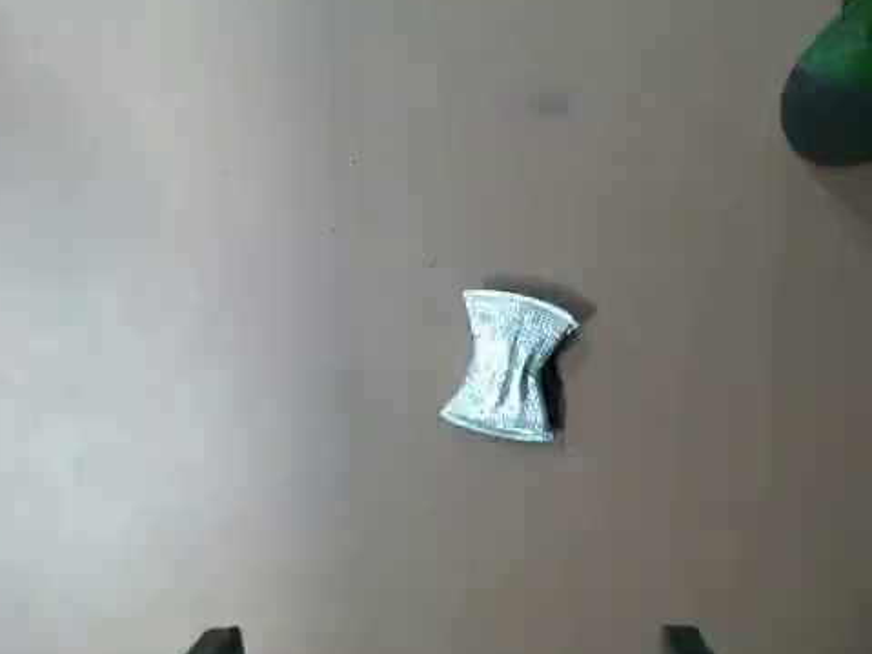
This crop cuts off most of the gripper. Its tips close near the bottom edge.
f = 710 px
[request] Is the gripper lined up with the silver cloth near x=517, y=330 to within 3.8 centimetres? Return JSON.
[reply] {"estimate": false}
